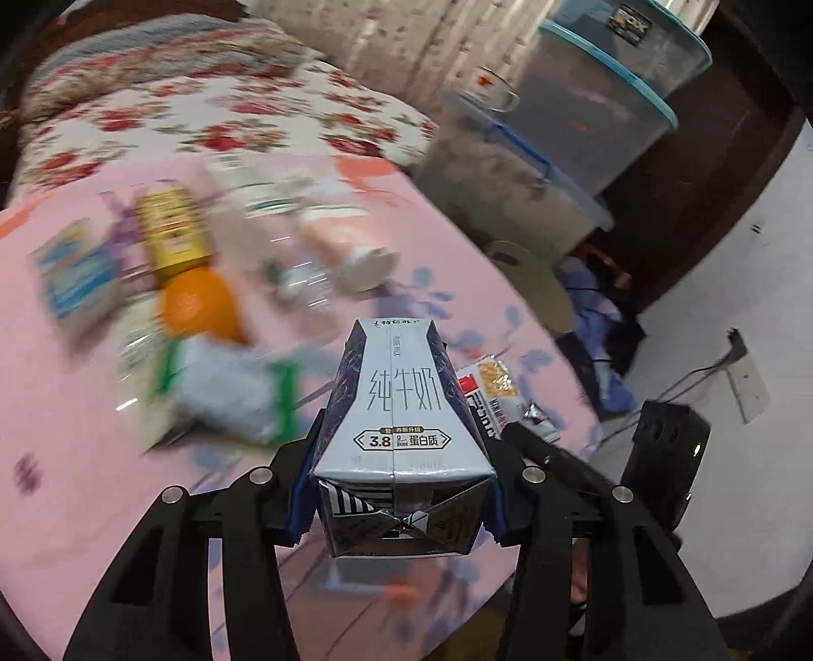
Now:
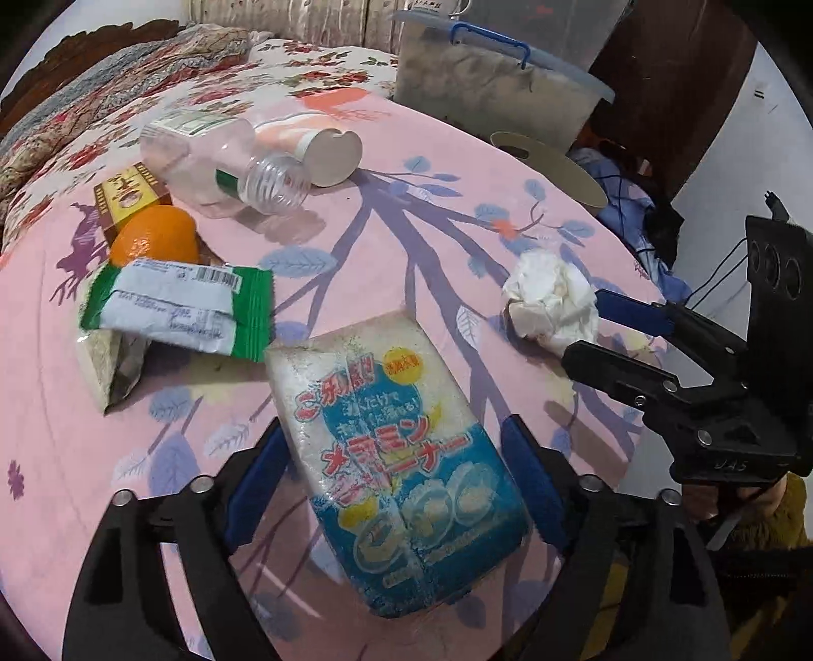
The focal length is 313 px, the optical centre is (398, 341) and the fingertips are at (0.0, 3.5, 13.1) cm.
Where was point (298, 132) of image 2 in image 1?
[348, 243]
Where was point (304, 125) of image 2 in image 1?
[349, 225]
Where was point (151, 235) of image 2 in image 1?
[200, 302]
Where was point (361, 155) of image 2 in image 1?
[389, 271]
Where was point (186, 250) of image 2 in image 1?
[229, 327]
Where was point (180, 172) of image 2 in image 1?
[231, 234]
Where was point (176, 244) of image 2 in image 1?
[221, 318]
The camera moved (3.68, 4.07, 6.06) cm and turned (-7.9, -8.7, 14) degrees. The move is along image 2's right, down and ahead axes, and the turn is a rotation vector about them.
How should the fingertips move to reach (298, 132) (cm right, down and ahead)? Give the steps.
Match in image 1: (348, 243)
Lens distortion: too large to triangulate
Depth by eye ≈ 18.7 cm
Right of the camera ≈ -7.5 cm
Down from the camera ≈ -15.6 cm
From the fingertips = (right, down, depth) - fingertips = (-7.5, -15.6, 18.7) - (0.0, 3.5, 13.1) = (-7.5, -19.1, 5.6) cm
Would the fingertips close on that exact spot? no
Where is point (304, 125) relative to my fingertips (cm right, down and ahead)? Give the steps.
Match in image 1: (349, 225)
Lens distortion: too large to triangulate
Depth by eye ≈ 20.0 cm
Right of the camera ≈ -7.6 cm
Down from the camera ≈ -17.4 cm
From the fingertips = (right, down, depth) - fingertips = (-7.6, -17.4, 20.0) - (0.0, 3.5, 13.1) = (-7.6, -20.9, 6.9) cm
Would the fingertips close on that exact spot? no
